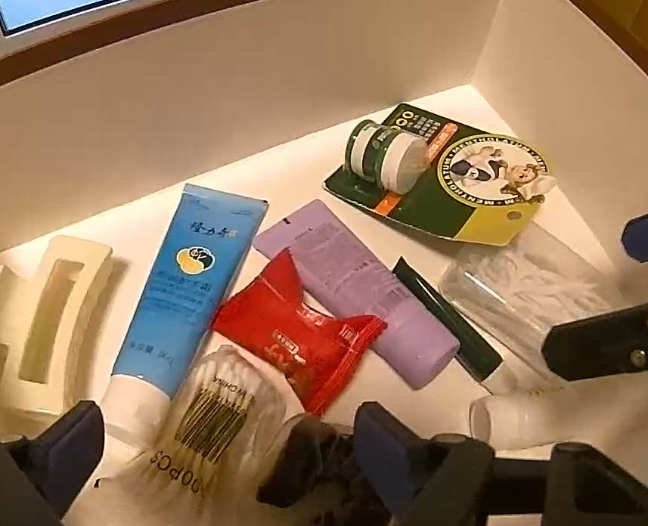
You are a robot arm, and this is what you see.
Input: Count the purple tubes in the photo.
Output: One
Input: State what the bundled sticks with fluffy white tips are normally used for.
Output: Cleaning or applying makeup
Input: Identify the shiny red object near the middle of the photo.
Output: It is a small sealed red wrapper packet.
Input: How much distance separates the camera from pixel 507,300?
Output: 10.3in
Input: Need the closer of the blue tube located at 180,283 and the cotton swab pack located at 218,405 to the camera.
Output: the cotton swab pack
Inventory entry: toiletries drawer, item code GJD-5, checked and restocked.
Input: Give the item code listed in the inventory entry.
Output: GJD-5
